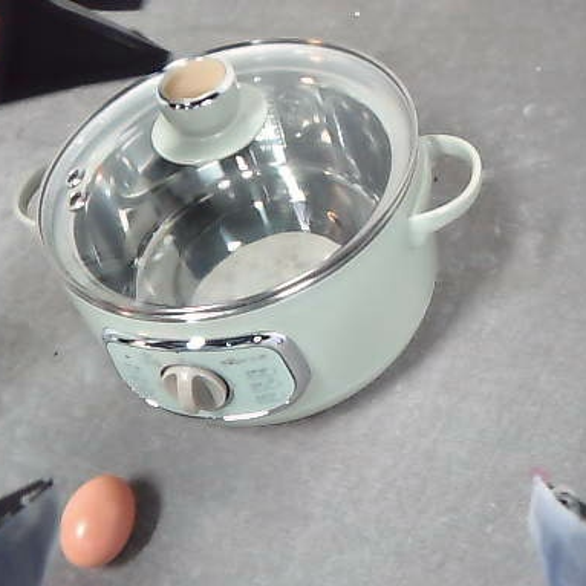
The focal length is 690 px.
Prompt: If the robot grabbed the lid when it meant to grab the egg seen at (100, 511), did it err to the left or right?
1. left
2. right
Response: 2

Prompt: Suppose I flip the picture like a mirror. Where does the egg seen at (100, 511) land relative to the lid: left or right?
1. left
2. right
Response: 2

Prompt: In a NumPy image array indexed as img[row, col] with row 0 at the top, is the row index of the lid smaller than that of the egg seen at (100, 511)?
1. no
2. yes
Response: 2

